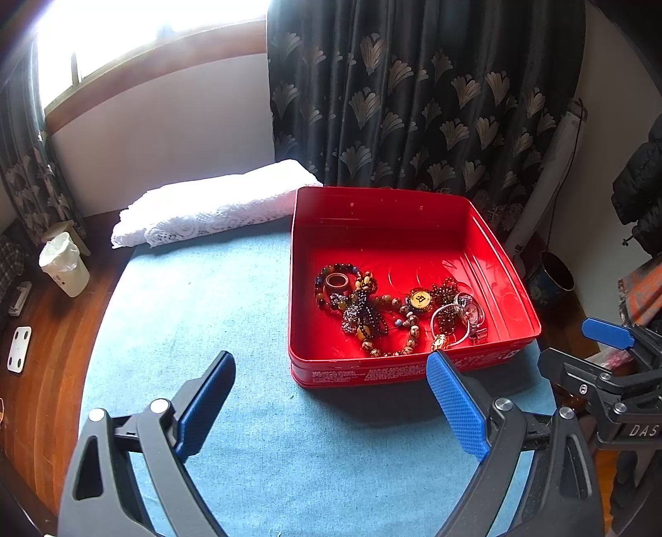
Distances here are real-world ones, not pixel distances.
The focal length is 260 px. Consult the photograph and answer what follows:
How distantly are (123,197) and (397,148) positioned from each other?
4.319 ft

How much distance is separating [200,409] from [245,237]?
0.973 feet

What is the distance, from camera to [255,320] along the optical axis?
0.842ft

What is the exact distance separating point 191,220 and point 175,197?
0.268 feet

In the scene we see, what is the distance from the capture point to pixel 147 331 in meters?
0.233

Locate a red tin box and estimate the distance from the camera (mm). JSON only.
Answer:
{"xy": [513, 298], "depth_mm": 237}

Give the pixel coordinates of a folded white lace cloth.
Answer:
(215,203)

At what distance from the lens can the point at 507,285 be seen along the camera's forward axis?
250 millimetres

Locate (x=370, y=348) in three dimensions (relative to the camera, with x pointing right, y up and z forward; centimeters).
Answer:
(3.7, -6.5, 23.5)

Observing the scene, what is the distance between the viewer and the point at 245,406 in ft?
0.653

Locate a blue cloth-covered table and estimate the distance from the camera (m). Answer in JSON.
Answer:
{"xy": [199, 314], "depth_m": 0.254}

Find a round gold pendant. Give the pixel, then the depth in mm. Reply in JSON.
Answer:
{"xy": [420, 298], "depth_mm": 278}

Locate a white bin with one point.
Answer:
(64,264)

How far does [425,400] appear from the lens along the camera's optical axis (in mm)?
211

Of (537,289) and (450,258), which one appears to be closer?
(450,258)

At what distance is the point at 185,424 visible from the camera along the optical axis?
0.189 ft

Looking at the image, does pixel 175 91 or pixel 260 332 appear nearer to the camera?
pixel 260 332

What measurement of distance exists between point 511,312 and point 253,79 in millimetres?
993

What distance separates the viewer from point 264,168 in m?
0.408

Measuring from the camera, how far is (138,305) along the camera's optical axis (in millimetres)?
253

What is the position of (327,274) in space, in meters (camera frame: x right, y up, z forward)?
(-0.005, 0.008, 0.295)

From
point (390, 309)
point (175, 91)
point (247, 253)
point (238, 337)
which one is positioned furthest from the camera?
point (175, 91)
